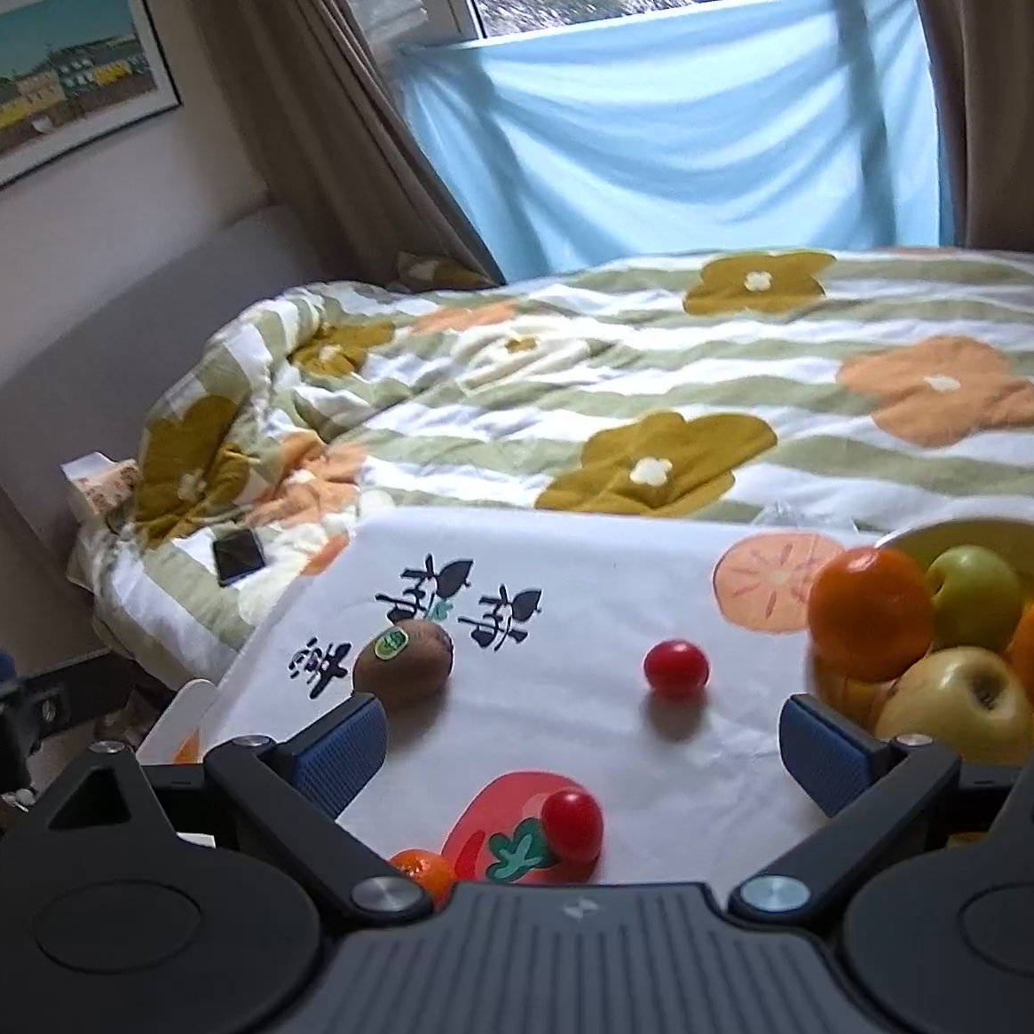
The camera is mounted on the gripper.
If the camera had to face away from the small orange fruit located at 867,606, which way would it rotate, right or left? Answer: Left
Suppose the kiwi is centered in the frame; which way should the camera turn to center the cherry tomato located at 571,819 instead, right or left? Answer: Right
Where would the small orange fruit located at 867,606 land, top or bottom, once the image is given a quarter-turn counterclockwise? Answer: Top
Starting a slow downward pan at the top of the picture, which would a viewer see before the other: the kiwi or the cherry tomato located at 571,819? Answer: The kiwi
Scanning the image like a line of Arabic text, which would you come to first, the cherry tomato located at 571,819 or the kiwi? Answer: The cherry tomato
